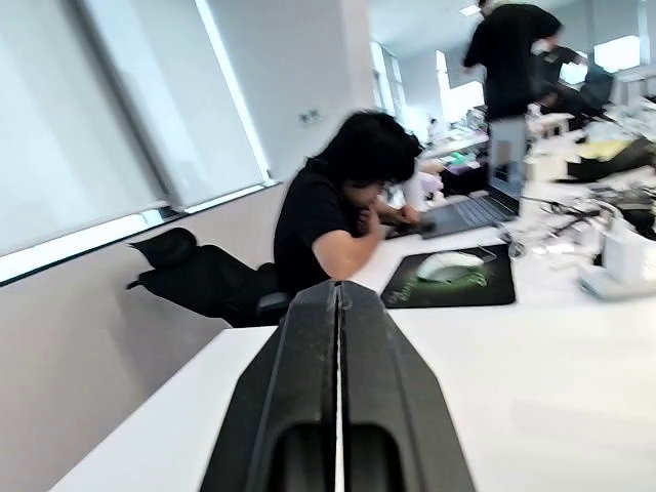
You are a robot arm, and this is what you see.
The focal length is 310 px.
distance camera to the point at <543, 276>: 53.3 centimeters
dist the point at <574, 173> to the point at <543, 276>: 69.5 centimeters
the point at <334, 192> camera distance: 89.6 centimeters
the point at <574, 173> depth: 99.6 centimeters
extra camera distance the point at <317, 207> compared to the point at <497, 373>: 47.4 centimeters
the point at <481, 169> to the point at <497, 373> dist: 98.5 centimeters
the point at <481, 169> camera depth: 114.5 centimeters
